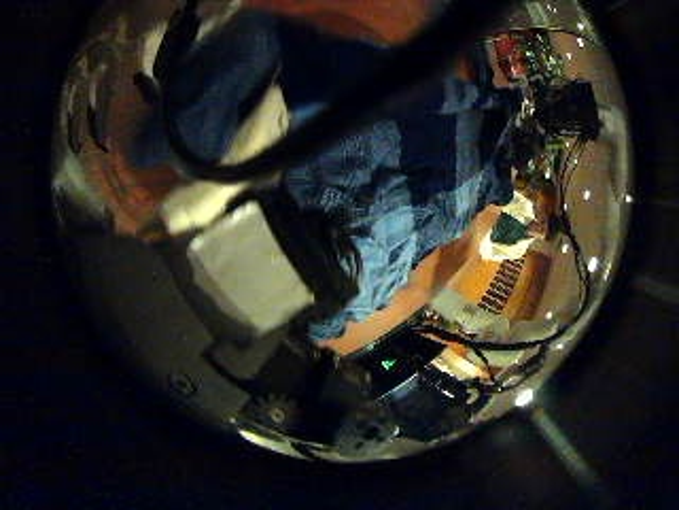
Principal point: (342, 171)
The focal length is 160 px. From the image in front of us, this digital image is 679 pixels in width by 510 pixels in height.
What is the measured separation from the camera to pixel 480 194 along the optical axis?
0.212 m

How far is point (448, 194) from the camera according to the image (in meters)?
0.150

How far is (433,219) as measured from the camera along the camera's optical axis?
0.450 ft

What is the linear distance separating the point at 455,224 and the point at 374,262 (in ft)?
0.443

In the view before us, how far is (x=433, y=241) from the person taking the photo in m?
0.146

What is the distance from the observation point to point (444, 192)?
0.478 ft

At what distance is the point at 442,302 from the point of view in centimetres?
38.1

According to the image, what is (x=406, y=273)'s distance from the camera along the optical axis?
13.1cm

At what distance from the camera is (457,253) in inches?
11.18

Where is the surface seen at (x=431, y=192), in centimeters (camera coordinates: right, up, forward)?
(8.1, -1.8, 13.3)

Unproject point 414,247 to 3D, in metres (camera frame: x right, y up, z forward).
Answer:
(0.066, -0.068, 0.129)

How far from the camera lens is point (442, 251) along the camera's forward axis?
0.231m

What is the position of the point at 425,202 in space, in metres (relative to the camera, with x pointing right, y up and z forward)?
(0.072, -0.027, 0.128)

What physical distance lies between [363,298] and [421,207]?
84 mm

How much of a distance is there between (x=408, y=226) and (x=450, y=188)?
0.250ft
